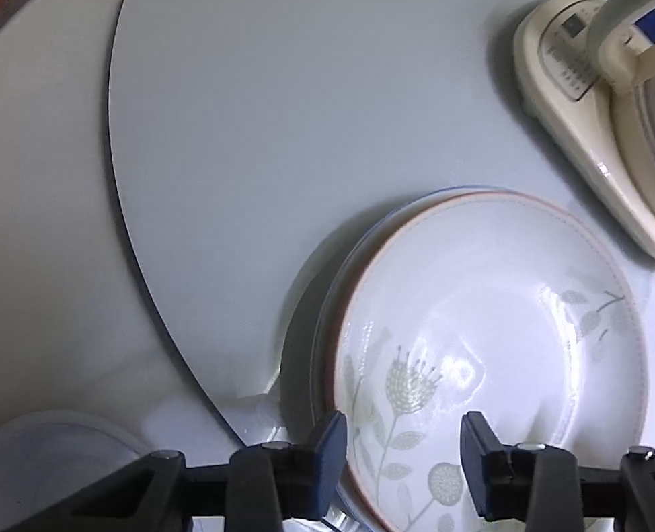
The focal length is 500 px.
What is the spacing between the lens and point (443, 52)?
0.317 meters

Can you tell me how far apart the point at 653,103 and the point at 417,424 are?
246 millimetres

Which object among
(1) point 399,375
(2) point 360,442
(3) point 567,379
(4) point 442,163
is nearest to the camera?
(2) point 360,442

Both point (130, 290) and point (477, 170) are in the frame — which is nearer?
point (130, 290)

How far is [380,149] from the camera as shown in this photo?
0.286 metres

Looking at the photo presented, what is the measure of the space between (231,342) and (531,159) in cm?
22.4

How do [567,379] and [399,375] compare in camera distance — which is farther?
[567,379]

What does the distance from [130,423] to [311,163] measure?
167 millimetres

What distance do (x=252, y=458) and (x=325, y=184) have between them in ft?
0.634

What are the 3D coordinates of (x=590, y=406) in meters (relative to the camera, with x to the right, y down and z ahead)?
(0.147, 0.079, 0.252)

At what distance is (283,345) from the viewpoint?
0.814ft

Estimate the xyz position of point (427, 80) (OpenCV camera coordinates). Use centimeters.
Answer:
(6.1, -12.0, 30.7)

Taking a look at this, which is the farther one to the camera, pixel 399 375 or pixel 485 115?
pixel 485 115

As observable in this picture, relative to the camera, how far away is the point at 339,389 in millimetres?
198

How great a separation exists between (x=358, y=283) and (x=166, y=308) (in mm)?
97

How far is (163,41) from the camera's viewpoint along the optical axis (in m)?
0.265

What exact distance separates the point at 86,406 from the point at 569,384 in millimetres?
263

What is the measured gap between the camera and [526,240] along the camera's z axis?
0.244 metres

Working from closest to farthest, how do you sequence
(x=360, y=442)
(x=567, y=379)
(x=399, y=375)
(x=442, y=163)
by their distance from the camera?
(x=360, y=442), (x=399, y=375), (x=567, y=379), (x=442, y=163)

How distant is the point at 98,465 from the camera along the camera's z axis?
0.225 metres

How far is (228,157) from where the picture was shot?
0.858 ft

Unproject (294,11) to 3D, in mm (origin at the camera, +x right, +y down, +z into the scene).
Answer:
(-26, -161, 293)

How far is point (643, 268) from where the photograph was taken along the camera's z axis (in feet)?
1.078
